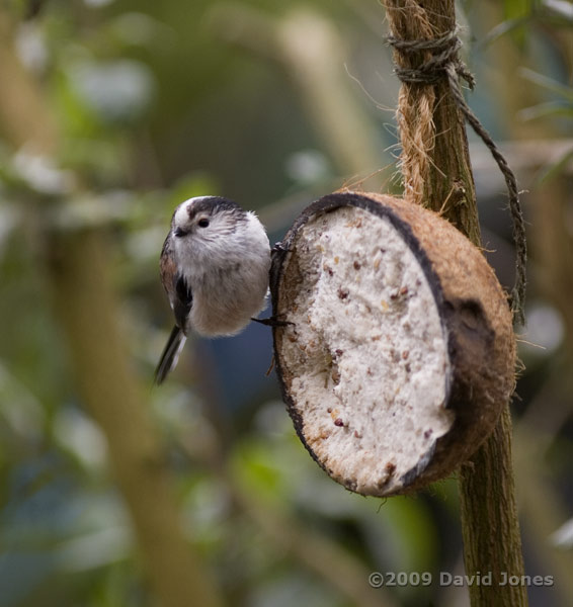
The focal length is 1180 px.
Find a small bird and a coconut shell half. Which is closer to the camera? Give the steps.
Small bird: at (212, 271), depth ≈ 48.7 cm
Coconut shell half: at (387, 341), depth ≈ 39.1 cm
Depths: 39.1 < 48.7
Closer: coconut shell half
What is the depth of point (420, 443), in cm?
36.7
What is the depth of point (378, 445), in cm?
38.4
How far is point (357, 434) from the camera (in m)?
0.392
